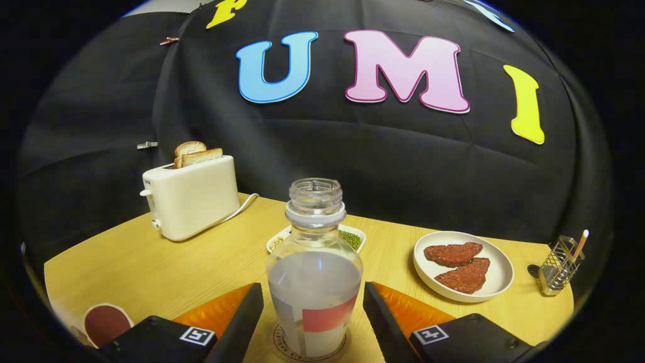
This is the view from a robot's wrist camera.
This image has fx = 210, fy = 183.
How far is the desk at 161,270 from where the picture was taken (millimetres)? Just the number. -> 246
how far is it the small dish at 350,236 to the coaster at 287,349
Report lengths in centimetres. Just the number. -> 24.3
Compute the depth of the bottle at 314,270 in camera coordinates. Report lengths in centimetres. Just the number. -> 9.4
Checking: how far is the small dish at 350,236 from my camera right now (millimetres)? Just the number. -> 345
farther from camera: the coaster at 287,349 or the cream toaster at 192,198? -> cream toaster
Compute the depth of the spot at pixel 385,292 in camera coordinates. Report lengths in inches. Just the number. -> 4.6
